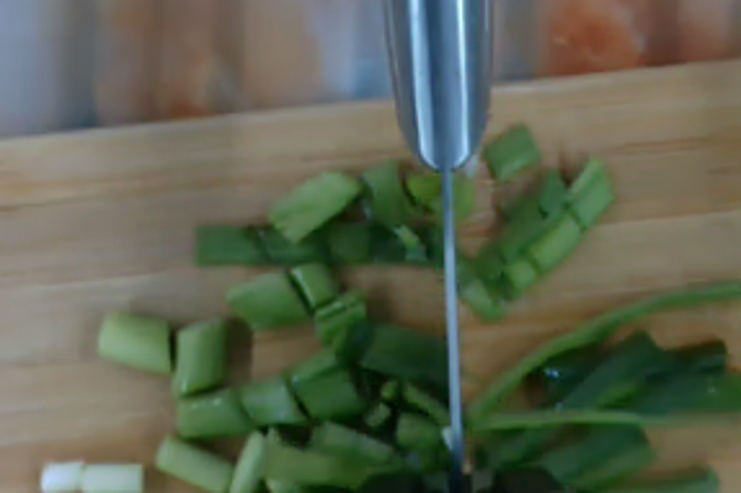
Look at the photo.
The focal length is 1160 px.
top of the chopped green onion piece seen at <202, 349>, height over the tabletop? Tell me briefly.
Its top is 1 inch up.

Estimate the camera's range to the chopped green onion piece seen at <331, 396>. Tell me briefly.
Roughly 11 inches from the viewpoint.

